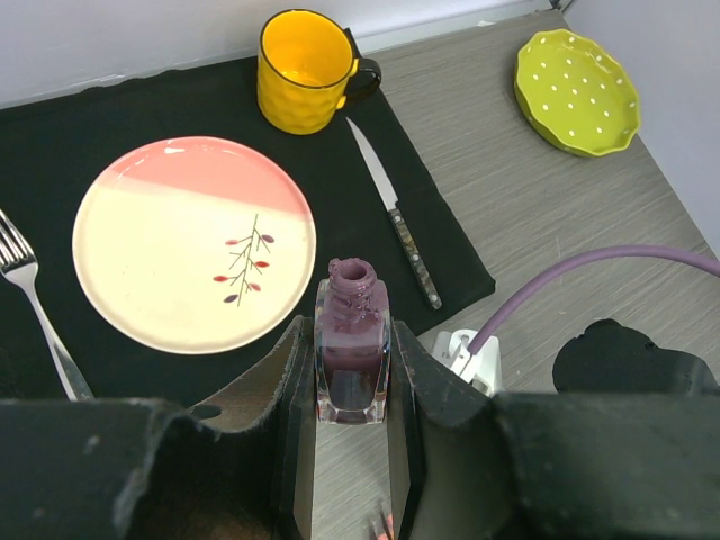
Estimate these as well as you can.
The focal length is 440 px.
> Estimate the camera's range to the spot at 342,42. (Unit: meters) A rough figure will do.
Roughly 0.42 meters.
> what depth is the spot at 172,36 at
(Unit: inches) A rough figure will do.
I'd estimate 17 inches.
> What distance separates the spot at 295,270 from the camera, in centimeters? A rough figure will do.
About 42 centimeters from the camera.
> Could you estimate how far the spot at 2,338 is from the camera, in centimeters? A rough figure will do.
I'd estimate 35 centimeters.
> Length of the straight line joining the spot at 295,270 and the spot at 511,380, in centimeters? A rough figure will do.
Close to 25 centimeters.
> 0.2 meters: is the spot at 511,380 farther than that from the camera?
yes
